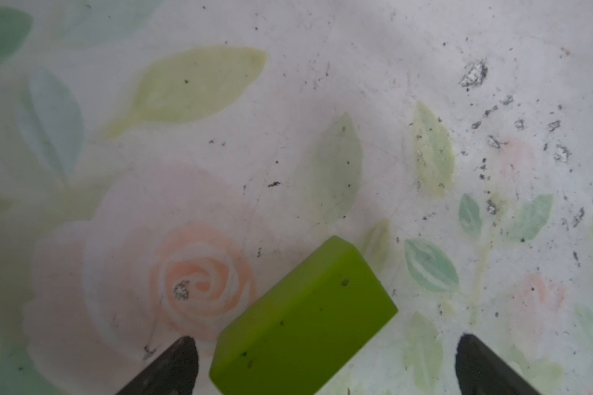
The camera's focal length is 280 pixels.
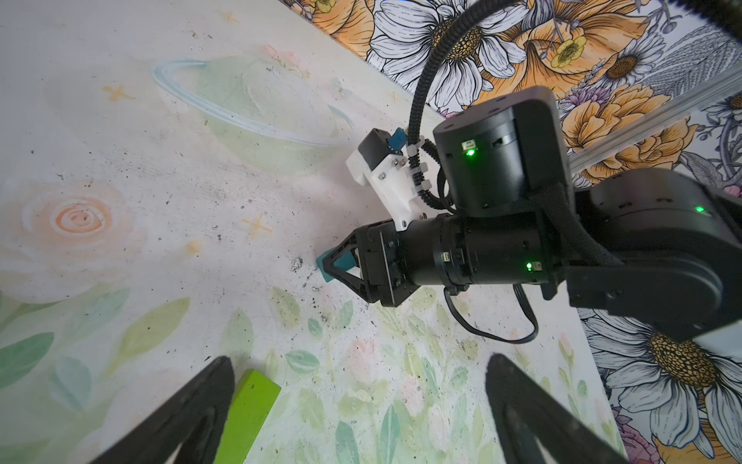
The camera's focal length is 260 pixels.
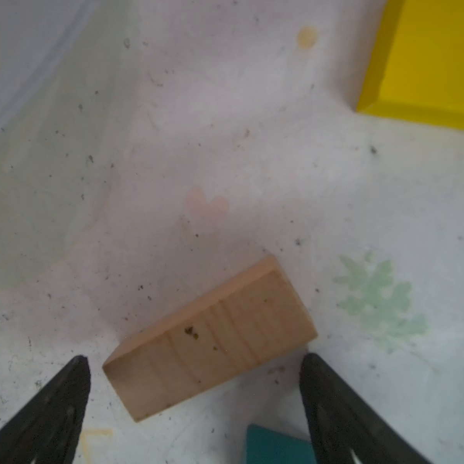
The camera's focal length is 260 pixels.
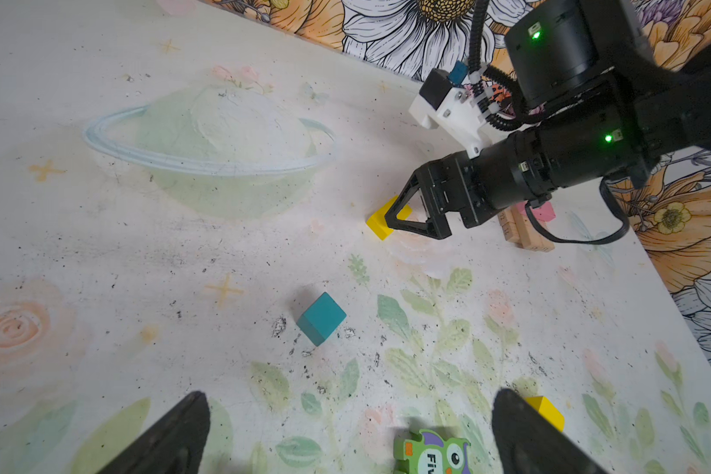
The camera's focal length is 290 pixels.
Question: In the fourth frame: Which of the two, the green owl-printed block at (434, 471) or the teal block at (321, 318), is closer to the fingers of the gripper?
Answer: The teal block.

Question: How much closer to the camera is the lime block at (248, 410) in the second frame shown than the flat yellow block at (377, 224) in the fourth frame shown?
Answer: 6.0 inches.

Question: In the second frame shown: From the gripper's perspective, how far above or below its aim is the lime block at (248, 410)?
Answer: Down: 4.9 inches.

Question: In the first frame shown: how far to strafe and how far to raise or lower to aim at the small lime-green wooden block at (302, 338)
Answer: Left: 0.3 inches; up: 0.3 inches.

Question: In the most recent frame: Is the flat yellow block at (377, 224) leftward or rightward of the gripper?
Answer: Right.

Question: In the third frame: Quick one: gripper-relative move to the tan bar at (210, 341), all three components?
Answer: Right: 0.2 inches; up: 0.6 inches; forward: 0.0 inches.

